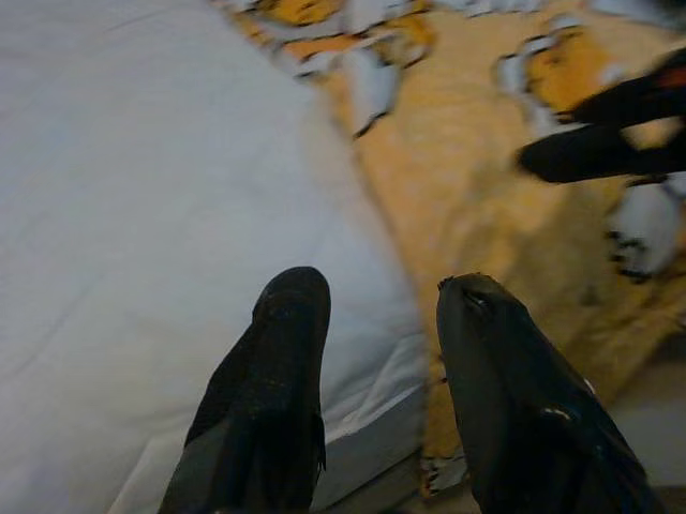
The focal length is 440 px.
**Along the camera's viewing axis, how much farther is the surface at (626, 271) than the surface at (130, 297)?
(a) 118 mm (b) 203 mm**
(a) 118 mm

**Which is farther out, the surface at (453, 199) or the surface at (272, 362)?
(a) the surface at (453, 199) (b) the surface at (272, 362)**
(a) the surface at (453, 199)

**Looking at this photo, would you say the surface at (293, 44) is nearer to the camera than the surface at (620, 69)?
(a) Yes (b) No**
(b) No

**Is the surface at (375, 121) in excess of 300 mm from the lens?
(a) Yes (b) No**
(a) Yes

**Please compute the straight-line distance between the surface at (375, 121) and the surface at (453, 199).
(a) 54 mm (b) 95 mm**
(b) 95 mm

